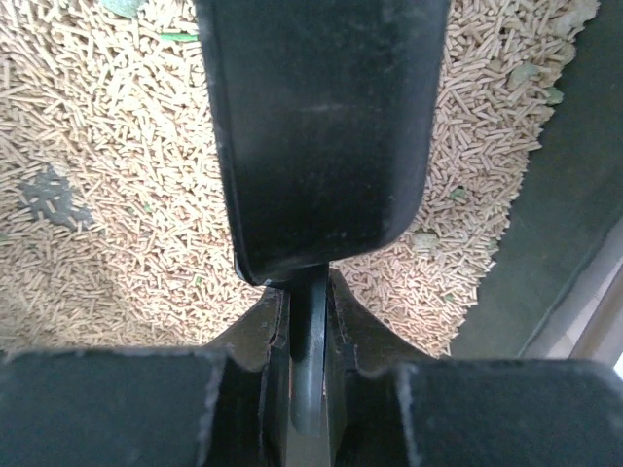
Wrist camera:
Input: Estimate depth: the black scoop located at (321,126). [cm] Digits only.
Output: 6.9
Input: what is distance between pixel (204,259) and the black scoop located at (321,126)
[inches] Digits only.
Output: 4.2
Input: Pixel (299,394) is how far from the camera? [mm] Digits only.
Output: 121
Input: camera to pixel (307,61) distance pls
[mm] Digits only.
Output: 62
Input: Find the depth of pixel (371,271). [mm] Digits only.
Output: 170
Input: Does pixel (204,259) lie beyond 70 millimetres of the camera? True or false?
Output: True
